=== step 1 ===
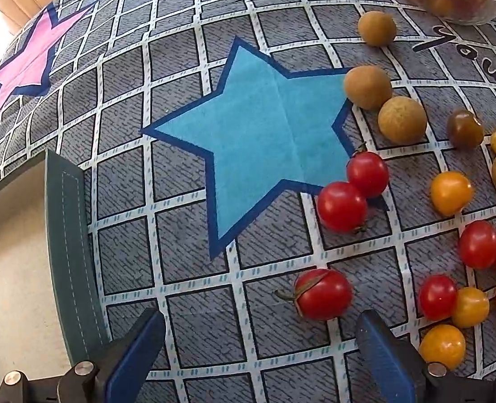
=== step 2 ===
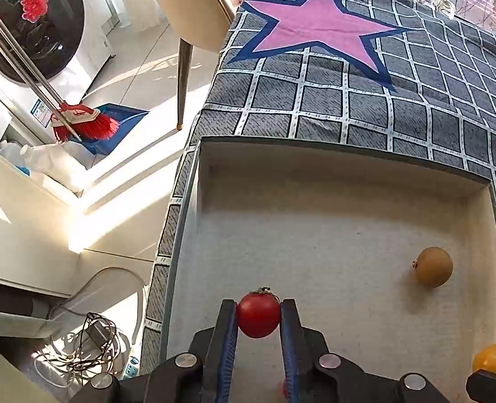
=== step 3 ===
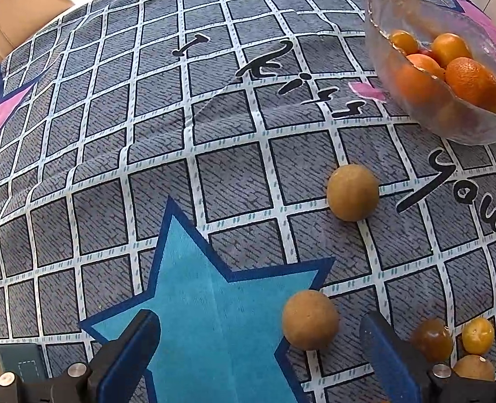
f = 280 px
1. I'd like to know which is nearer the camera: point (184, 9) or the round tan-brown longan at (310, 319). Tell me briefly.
I'd say the round tan-brown longan at (310, 319).
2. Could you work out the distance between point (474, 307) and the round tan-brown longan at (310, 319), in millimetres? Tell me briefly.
Roughly 104mm in a straight line.
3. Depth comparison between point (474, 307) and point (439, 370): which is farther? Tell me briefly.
Point (474, 307) is the more distant one.
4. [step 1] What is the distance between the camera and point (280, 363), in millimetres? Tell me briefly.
I'd say 111mm.
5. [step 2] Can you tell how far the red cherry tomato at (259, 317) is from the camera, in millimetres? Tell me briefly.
108mm, roughly.
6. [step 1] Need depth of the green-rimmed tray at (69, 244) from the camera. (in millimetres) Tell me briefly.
Close to 122mm.
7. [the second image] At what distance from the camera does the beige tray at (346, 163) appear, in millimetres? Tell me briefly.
173mm or so.
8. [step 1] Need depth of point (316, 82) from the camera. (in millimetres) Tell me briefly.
148mm.
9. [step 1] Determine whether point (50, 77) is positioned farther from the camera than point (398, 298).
yes
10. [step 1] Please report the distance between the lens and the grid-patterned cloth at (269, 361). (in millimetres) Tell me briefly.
Its depth is about 112mm.
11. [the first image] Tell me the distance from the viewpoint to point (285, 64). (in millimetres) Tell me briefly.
I'd say 155mm.
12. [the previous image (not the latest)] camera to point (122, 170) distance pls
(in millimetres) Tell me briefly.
The camera is 879mm from point (122, 170).
